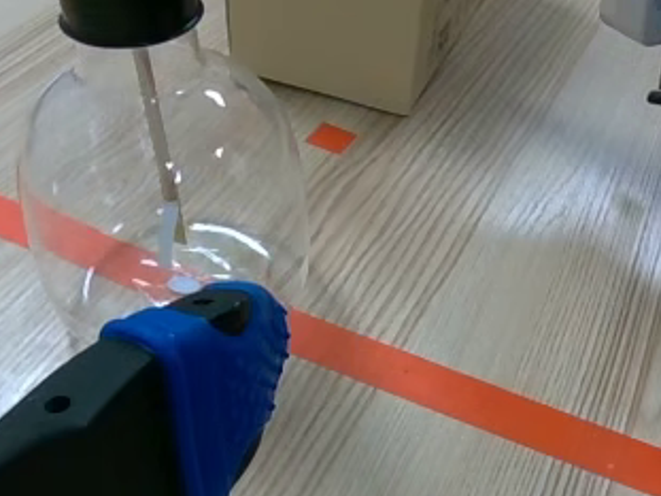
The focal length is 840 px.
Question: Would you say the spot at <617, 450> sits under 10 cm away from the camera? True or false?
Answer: False.

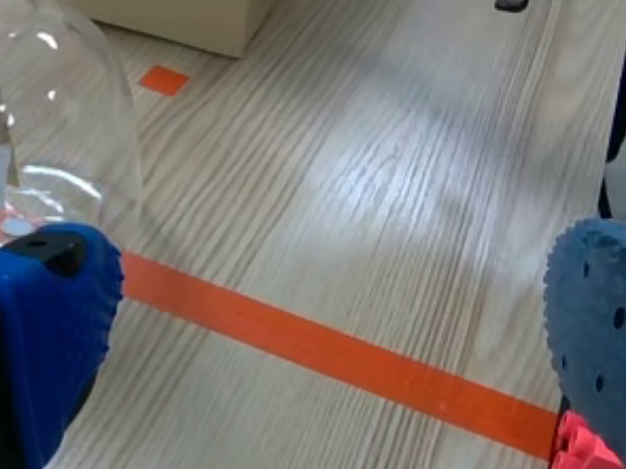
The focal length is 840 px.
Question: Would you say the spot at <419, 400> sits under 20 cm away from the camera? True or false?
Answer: False.

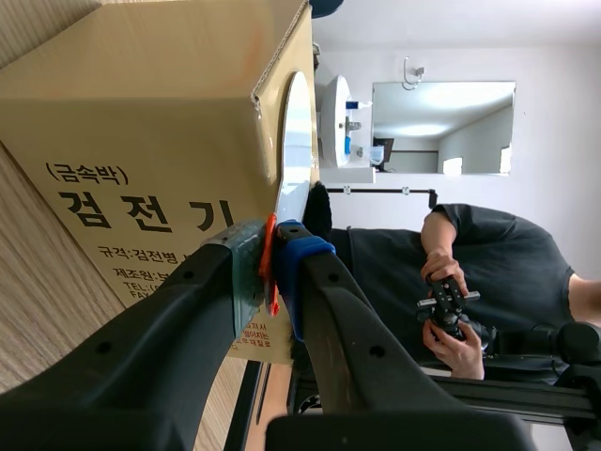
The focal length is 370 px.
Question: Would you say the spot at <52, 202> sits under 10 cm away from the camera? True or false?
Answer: False.

